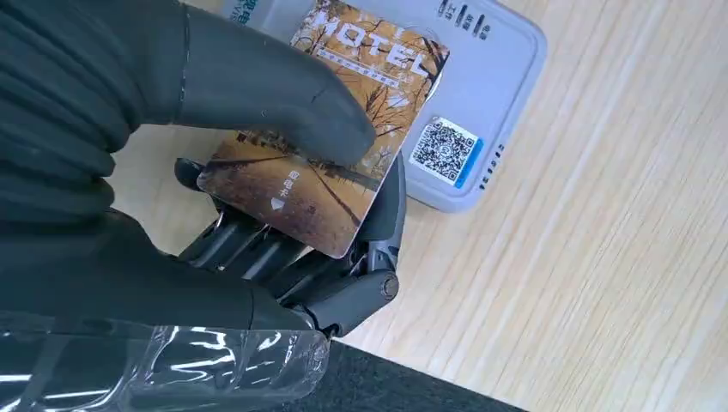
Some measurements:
### Camera-to-grey card reader at x=481, y=94 range? Give it in cm.
about 15.6 centimetres

### Distance from the surface at x=539, y=371 to the grey card reader at x=481, y=94? Give it in cm.
about 14.5 centimetres

### Depth of the surface at x=549, y=165 from the viewer? Give it in cm.
about 17.4 centimetres

### distance from camera to the surface at x=154, y=204? Give it in cm.
about 17.6 centimetres

